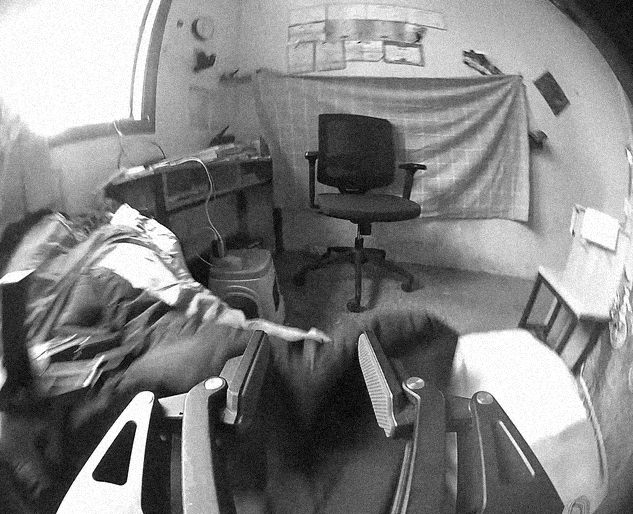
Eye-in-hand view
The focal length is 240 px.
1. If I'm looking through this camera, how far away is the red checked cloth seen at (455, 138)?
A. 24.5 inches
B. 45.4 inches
B
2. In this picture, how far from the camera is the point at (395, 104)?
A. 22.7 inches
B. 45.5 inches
B
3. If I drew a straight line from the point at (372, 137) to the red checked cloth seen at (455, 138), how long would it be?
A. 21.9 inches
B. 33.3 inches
A
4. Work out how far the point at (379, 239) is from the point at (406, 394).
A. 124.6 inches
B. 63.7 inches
B
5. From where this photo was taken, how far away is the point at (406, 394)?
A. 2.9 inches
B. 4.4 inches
A
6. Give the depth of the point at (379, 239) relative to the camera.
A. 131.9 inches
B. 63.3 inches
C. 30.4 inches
B
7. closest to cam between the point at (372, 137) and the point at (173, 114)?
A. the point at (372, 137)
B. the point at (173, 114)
B
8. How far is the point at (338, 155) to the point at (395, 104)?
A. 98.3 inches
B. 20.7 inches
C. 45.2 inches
B
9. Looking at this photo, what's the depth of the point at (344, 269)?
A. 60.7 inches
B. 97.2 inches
A
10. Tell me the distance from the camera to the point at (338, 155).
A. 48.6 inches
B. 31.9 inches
A
